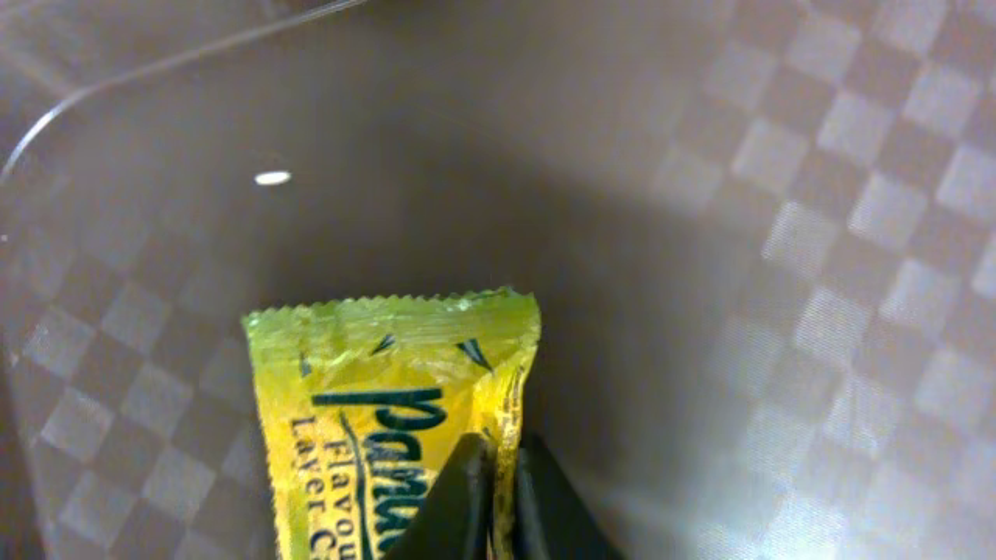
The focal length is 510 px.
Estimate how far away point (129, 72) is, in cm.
11.0
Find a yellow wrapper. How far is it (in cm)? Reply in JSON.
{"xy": [389, 374], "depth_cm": 9.3}
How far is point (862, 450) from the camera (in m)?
0.096
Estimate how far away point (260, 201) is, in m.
0.106
